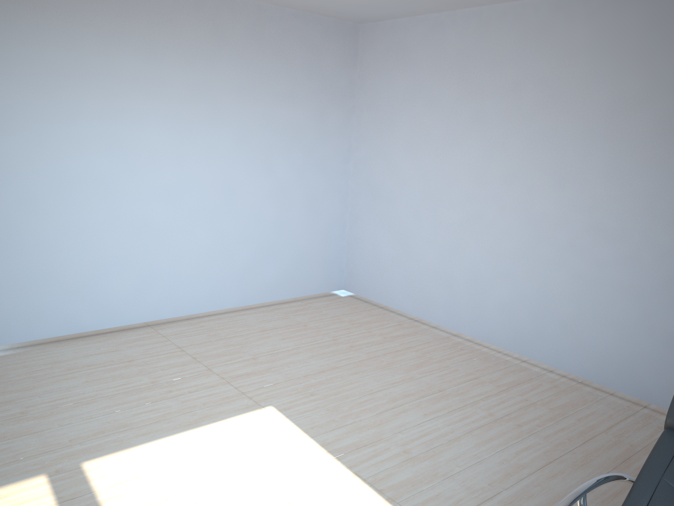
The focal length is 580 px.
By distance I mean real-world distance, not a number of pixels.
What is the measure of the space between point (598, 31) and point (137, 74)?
11.7ft

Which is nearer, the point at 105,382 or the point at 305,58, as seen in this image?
the point at 105,382

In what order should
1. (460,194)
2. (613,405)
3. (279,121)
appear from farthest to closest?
1. (279,121)
2. (460,194)
3. (613,405)

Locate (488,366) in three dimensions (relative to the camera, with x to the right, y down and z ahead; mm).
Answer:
(1250, 935, 4808)

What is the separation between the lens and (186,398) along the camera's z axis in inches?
155

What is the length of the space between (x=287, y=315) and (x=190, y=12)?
289 centimetres

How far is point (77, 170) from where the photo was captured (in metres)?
4.62

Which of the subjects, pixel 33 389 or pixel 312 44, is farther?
pixel 312 44

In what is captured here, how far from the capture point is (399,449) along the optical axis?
3.46 m

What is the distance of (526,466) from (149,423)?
2255 mm

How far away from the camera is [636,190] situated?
163 inches

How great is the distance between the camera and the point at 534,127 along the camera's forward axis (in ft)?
15.5

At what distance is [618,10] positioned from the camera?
4.14 metres

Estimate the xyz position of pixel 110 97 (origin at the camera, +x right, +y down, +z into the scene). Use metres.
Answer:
(-1.81, -1.25, 4.68)

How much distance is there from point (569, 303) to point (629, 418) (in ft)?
3.13

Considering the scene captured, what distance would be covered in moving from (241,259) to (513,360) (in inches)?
107

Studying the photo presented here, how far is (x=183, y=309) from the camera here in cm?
547

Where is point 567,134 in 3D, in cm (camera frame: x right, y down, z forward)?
(178, -92, 450)

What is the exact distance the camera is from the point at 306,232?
6.23 m

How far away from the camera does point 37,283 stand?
4598 millimetres

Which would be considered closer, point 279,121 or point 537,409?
point 537,409

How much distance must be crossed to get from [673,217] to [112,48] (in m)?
4.34

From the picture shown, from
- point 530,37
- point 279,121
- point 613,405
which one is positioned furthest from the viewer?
point 279,121
